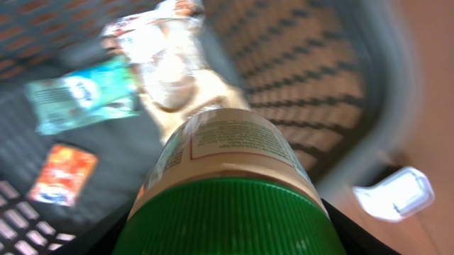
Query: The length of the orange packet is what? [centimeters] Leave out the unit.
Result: 7.5
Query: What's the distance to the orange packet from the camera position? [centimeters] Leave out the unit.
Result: 30.3
